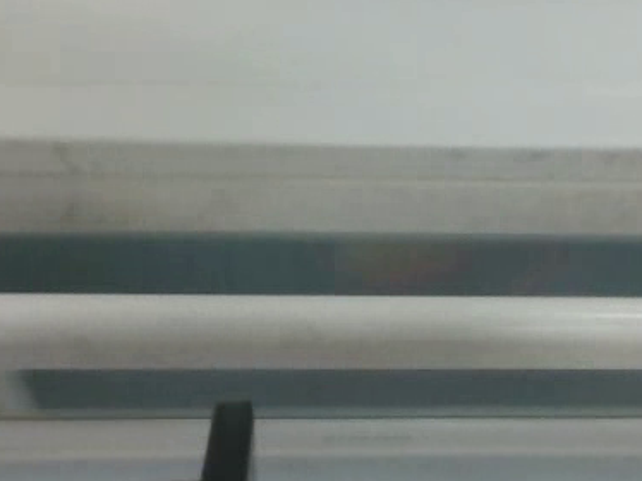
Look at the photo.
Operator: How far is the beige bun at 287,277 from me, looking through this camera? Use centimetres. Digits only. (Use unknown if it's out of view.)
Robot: unknown
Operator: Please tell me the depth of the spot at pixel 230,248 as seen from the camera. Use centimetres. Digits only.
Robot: 33.8
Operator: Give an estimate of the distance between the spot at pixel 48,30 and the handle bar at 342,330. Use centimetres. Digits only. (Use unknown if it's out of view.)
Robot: 12.6
